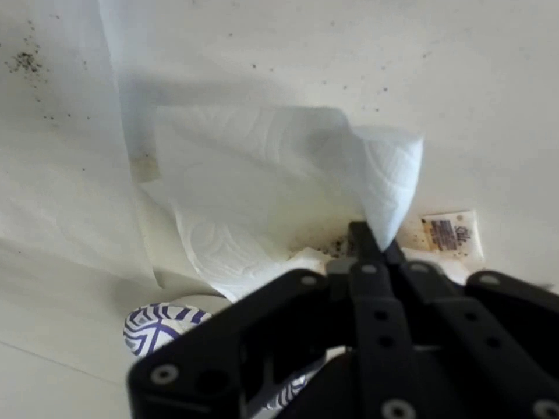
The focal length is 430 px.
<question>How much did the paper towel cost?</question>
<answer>I can't tell its price from a photo.</answer>
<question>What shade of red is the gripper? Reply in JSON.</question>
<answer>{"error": "the gripper is not red", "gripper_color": "black"}</answer>
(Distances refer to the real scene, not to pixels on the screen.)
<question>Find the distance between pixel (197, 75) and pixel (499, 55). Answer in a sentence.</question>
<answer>The vector from pixel (197, 75) to pixel (499, 55) has a length of 12.6cm.</answer>
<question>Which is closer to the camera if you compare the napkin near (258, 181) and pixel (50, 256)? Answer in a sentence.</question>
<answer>The napkin near (258, 181) and pixel (50, 256) differ in depth, and the closer of them is the napkin near (258, 181).</answer>
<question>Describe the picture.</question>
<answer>A black gripper holds a crumpled white paper towel over a pale surface scattered with dark crumbs, with a small packet to the right and a blue-and-white patterned object partly hidden below.</answer>
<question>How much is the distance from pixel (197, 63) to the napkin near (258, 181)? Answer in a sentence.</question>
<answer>The direct distance between pixel (197, 63) and the napkin near (258, 181) works out to 6.1cm.</answer>
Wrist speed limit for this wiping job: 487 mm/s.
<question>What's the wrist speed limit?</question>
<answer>487 mm/s</answer>
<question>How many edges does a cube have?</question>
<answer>12 edges</answer>
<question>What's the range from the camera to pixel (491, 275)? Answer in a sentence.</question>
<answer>The estimated depth of pixel (491, 275) from the camera is 12.0cm.</answer>
